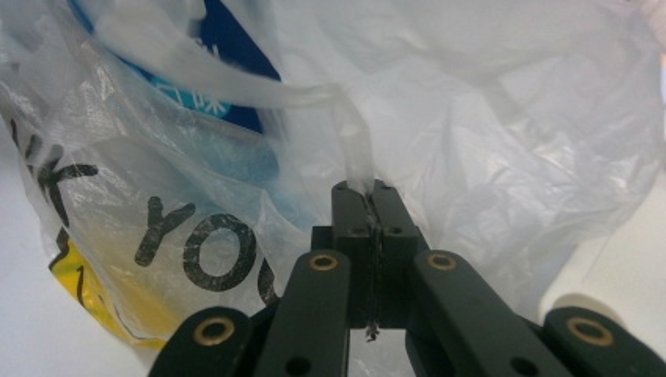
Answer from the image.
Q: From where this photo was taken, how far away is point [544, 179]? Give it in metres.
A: Close to 0.192 metres.
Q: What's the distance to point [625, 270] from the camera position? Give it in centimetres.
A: Its depth is about 16.5 centimetres.
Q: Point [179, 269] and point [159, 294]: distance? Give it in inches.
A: Straight line: 0.6 inches.
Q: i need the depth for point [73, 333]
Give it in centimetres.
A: Point [73, 333] sits about 17.3 centimetres away.
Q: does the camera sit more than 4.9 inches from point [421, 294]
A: No.
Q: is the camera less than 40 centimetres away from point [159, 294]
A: Yes.
